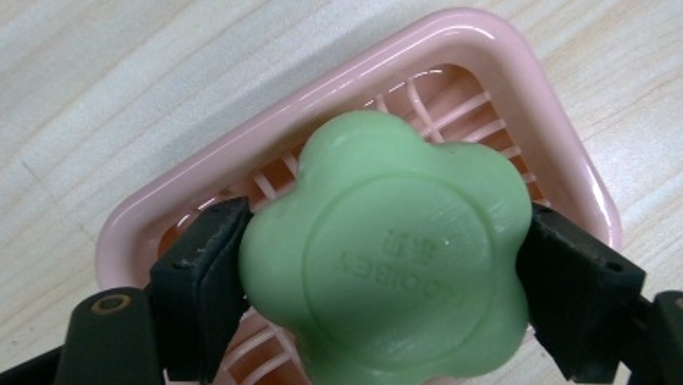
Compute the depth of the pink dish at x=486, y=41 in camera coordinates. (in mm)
About 95 mm

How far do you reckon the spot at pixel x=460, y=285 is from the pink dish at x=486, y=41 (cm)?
About 6.2 cm

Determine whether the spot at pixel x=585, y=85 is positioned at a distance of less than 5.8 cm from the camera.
No

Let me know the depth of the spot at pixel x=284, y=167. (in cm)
About 11.1 cm

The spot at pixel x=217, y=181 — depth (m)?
About 0.097 m

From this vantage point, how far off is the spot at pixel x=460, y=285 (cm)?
About 7.0 cm

